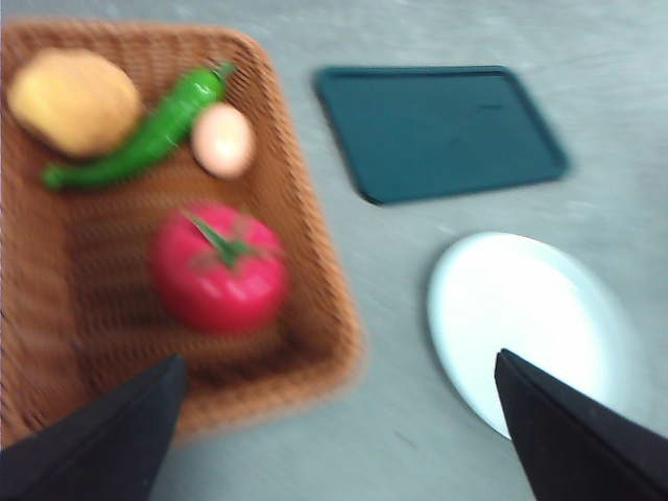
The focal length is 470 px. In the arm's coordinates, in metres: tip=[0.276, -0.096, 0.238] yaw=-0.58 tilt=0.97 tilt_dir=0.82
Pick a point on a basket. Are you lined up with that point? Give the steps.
Basket: pixel (303, 210)
Spot straight below the gripper: (262, 486)
Gap right in the image ~ 0.005 m
Gap up in the image ~ 0.165 m
Image right, in the arm's axes = (cos(yaw), sin(yaw)) = (cos(-0.58), sin(-0.58)) = (0.836, -0.548)
Image up, in the arm's axes = (-sin(yaw), cos(yaw)) = (0.548, 0.836)
Move = gap right * image right + gap up * image up = 0.005 * (0.836, -0.548) + 0.165 * (0.548, 0.836) = (0.095, 0.135) m
Goal = tip + move = (0.276, -0.096) + (0.095, 0.135) = (0.371, 0.039) m
Distance to move = sqrt(0.095**2 + 0.135**2) = 0.165 m
Lined up (within 0.02 m)? 0.165 >= 0.02, so no
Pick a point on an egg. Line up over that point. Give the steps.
Egg: pixel (222, 139)
Spot straight below the gripper: (262, 486)
Gap right in the image ~ -0.057 m
Gap up in the image ~ 0.226 m
Image right, in the arm's axes = (cos(yaw), sin(yaw)) = (cos(-0.58), sin(-0.58)) = (0.836, -0.548)
Image up, in the arm's axes = (-sin(yaw), cos(yaw)) = (0.548, 0.836)
Move = gap right * image right + gap up * image up = -0.057 * (0.836, -0.548) + 0.226 * (0.548, 0.836) = (0.076, 0.220) m
Goal = tip + move = (0.276, -0.096) + (0.076, 0.220) = (0.352, 0.124) m
Distance to move = sqrt(0.076**2 + 0.220**2) = 0.233 m
Lined up before moving (within 0.02 m)? 0.233 >= 0.02, so no
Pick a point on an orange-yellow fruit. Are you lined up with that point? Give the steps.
Orange-yellow fruit: pixel (75, 101)
Spot straight below the gripper: (262, 486)
Gap right in the image ~ -0.146 m
Gap up in the image ~ 0.202 m
Image right, in the arm's axes = (cos(yaw), sin(yaw)) = (cos(-0.58), sin(-0.58)) = (0.836, -0.548)
Image up, in the arm's axes = (-sin(yaw), cos(yaw)) = (0.548, 0.836)
Move = gap right * image right + gap up * image up = -0.146 * (0.836, -0.548) + 0.202 * (0.548, 0.836) = (-0.011, 0.249) m
Goal = tip + move = (0.276, -0.096) + (-0.011, 0.249) = (0.265, 0.153) m
Distance to move = sqrt((-0.011)**2 + 0.249**2) = 0.249 m
Lined up (within 0.02 m)? 0.249 >= 0.02, so no
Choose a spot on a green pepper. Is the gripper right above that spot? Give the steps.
Green pepper: pixel (145, 136)
Spot straight below the gripper: (262, 486)
Gap right in the image ~ -0.113 m
Gap up in the image ~ 0.225 m
Image right, in the arm's axes = (cos(yaw), sin(yaw)) = (cos(-0.58), sin(-0.58)) = (0.836, -0.548)
Image up, in the arm's axes = (-sin(yaw), cos(yaw)) = (0.548, 0.836)
Move = gap right * image right + gap up * image up = -0.113 * (0.836, -0.548) + 0.225 * (0.548, 0.836) = (0.029, 0.250) m
Goal = tip + move = (0.276, -0.096) + (0.029, 0.250) = (0.305, 0.154) m
Distance to move = sqrt(0.029**2 + 0.250**2) = 0.252 m
Lined up (within 0.02 m)? 0.252 >= 0.02, so no
